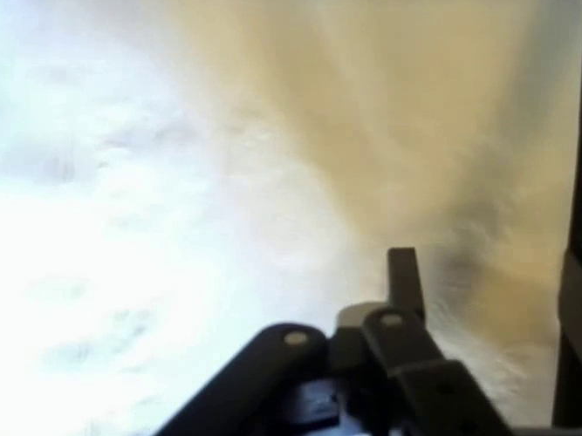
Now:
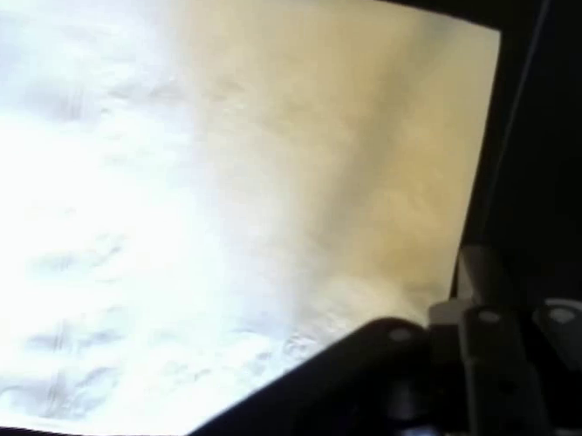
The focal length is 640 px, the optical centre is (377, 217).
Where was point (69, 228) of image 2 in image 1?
[80, 310]
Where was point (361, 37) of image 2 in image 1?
[404, 28]
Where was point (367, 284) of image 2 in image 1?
[450, 342]
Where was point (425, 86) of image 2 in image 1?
[494, 79]
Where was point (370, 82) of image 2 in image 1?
[422, 84]
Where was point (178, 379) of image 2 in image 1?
out of view
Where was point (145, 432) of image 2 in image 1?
out of view
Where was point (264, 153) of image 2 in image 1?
[301, 192]
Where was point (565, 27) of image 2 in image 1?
out of view
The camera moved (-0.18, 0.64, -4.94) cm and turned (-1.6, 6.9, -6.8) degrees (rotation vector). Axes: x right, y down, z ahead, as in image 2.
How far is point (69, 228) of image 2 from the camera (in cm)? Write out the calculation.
In image 1: (80, 310)
Lens distortion: small
With the camera's turn undone = (80, 310) rotated by (1.6, -6.9, 6.8) degrees = (-27, 255)
Shift in x = -27 - 69 = -96 px
Pixels from centre = -27 - 377 = -404 px
Depth = (focal length * move right - pixels from centre * move ahead) / shift = (640 * (-0.18) - (-404) * (-4.94)) / (-96) = (-115.2 - 1995.76) / (-96) = -2110.96 / (-96) = 22.0 cm
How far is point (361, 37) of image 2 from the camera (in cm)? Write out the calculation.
In image 1: (404, 28)
Lens distortion: small
With the camera's turn undone = (404, 28) rotated by (1.6, -6.9, 6.8) degrees = (350, 8)
Shift in y = 8 - 37 = -29 px
Pixels from centre = 8 - 217 = -209 px
Depth = (focal length * move down - pixels from centre * move ahead) / shift = (640 * 0.64 - (-209) * (-4.94)) / (-29) = (409.6 - 1032.46) / (-29) = -622.86 / (-29) = 21.5 cm
